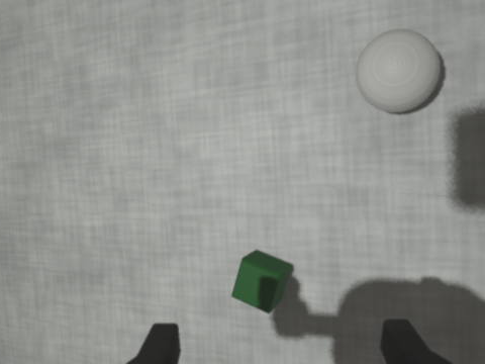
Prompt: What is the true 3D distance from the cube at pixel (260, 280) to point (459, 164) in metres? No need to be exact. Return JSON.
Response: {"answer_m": 0.13}

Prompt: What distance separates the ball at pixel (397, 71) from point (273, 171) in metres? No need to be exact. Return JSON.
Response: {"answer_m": 0.10}

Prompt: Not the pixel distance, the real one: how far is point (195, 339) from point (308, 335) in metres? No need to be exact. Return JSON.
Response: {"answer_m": 0.09}

